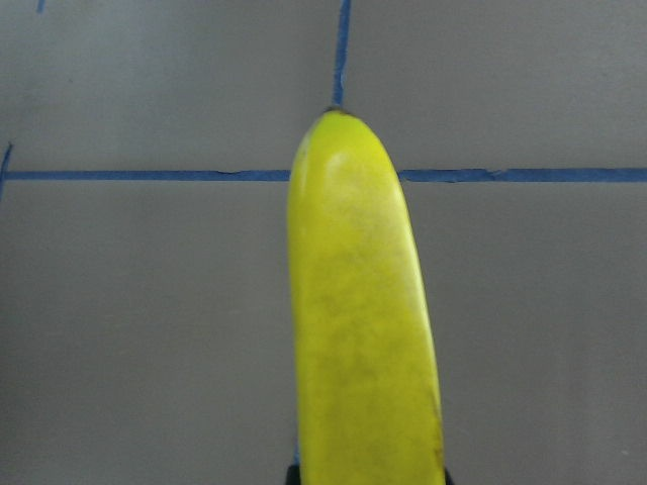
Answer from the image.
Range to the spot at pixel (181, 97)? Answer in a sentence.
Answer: Its depth is about 0.463 meters.
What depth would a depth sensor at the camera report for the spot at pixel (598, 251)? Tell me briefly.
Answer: 0.315 meters from the camera.
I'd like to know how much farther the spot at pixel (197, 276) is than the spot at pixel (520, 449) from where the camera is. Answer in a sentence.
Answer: The spot at pixel (197, 276) is farther by 0.109 meters.
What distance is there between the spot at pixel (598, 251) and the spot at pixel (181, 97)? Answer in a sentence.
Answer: My estimate is 0.389 meters.
